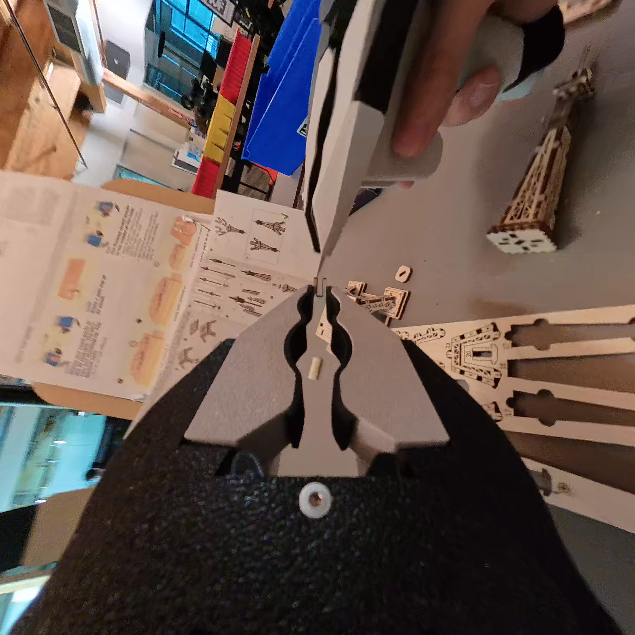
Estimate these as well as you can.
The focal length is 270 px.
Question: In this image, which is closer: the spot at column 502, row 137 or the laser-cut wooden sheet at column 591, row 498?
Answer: The laser-cut wooden sheet at column 591, row 498.

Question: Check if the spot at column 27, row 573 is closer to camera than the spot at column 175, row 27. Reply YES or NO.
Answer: YES

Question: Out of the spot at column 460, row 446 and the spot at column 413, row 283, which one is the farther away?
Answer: The spot at column 413, row 283 is further.

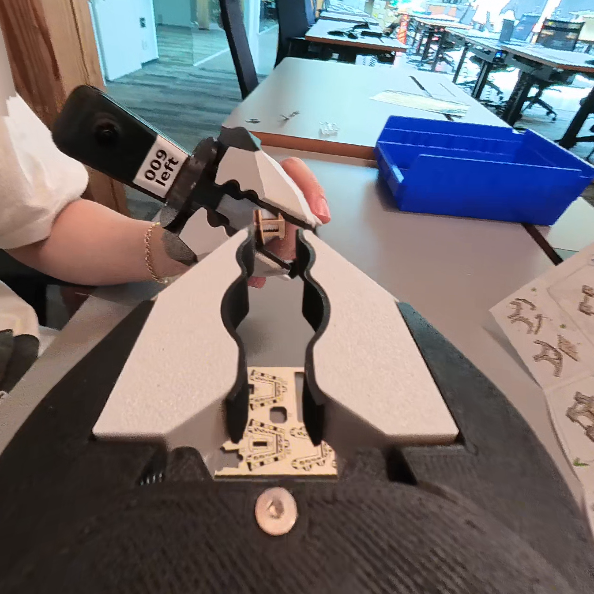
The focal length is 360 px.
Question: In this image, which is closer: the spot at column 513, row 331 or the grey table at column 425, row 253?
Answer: The spot at column 513, row 331.

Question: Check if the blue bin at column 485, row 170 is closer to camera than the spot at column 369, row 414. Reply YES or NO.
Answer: NO

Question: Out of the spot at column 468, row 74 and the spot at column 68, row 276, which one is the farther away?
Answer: The spot at column 468, row 74 is further.

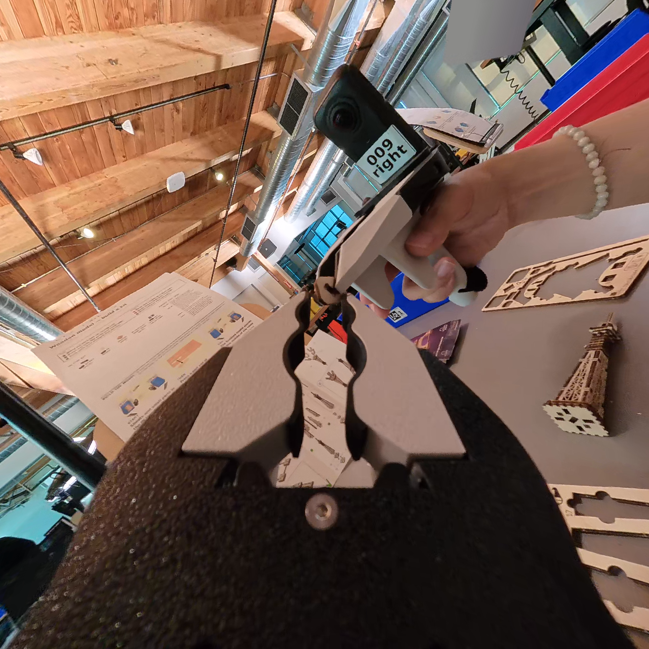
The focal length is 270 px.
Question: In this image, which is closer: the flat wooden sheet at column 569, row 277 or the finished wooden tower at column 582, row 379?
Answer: The finished wooden tower.

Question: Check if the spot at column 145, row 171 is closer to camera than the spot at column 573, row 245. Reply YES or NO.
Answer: NO

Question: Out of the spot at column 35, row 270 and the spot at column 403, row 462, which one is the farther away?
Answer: The spot at column 35, row 270 is further.

